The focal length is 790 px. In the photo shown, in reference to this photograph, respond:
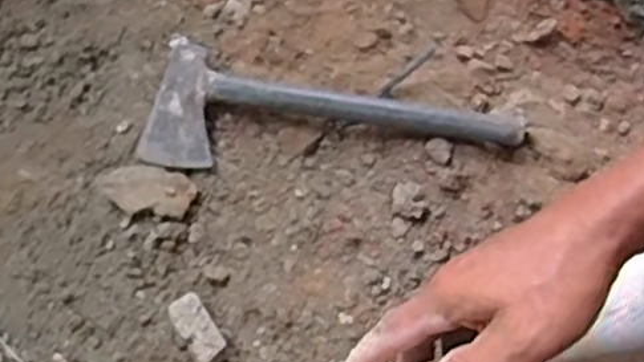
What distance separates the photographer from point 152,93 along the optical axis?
61.4cm

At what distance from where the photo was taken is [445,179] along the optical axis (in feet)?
2.002

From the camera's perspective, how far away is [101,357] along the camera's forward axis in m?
0.572

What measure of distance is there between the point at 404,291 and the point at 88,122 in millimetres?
271

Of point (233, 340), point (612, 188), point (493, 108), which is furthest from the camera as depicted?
point (493, 108)

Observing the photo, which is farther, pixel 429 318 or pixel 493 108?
pixel 493 108

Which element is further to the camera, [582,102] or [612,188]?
[582,102]

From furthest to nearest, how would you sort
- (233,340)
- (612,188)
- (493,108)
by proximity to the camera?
(493,108)
(233,340)
(612,188)

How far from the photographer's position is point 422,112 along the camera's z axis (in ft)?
1.986

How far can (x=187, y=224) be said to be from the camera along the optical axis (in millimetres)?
592

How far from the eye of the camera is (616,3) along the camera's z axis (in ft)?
2.177

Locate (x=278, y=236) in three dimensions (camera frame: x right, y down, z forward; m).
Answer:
(-0.033, 0.041, 0.597)

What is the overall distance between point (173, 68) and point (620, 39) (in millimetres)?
373

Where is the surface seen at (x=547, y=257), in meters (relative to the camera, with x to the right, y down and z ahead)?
(0.102, 0.034, 0.368)

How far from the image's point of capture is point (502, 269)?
0.374 metres

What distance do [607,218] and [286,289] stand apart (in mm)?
280

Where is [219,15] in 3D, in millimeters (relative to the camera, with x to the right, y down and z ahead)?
(-84, -137, 644)

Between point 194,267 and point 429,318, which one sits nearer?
point 429,318

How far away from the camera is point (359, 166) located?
2.020 ft

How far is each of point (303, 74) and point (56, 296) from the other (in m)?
0.251

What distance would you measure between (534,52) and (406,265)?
0.722 feet

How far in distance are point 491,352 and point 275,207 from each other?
273mm

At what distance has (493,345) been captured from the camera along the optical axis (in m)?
0.361
